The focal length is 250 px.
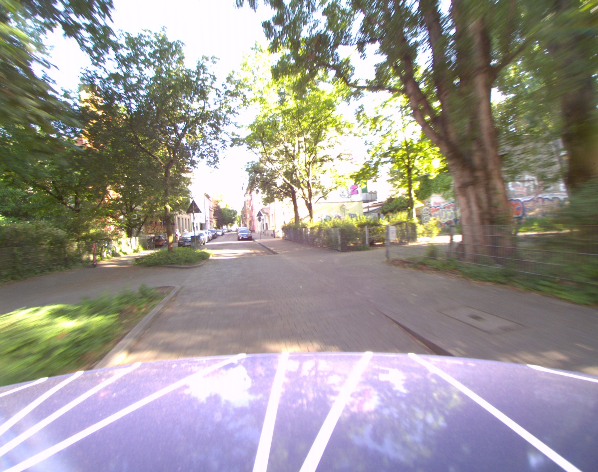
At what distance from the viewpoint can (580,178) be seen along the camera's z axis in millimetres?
6998

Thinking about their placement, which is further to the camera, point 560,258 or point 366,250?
point 366,250

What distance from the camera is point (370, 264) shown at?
894cm

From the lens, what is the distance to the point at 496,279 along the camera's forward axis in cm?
496

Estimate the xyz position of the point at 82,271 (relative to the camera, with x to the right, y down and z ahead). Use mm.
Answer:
(-9704, 1573, 10580)

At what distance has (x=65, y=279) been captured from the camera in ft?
29.3

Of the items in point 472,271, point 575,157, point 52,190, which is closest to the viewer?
point 472,271

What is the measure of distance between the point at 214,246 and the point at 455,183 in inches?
806

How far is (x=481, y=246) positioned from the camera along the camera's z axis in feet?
20.2

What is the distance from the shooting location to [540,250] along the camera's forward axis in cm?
425

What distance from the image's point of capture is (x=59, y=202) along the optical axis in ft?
51.7

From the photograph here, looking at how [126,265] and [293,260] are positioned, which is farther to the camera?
[126,265]

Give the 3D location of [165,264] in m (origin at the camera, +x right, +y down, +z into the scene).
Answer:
(-5.62, 1.19, 10.11)

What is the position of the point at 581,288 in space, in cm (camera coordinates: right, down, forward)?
(395, 73, 370)

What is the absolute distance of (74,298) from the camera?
20.5 feet

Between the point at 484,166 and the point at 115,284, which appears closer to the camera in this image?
the point at 484,166

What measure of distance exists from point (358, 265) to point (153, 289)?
21.4 feet

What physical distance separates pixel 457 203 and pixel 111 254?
57.2ft

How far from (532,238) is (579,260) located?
2.10 feet

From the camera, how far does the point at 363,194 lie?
32131 mm

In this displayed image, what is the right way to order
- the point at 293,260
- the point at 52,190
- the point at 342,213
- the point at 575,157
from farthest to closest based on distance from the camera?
the point at 342,213 → the point at 52,190 → the point at 293,260 → the point at 575,157

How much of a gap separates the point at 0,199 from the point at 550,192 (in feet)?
155

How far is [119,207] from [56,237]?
1182 cm
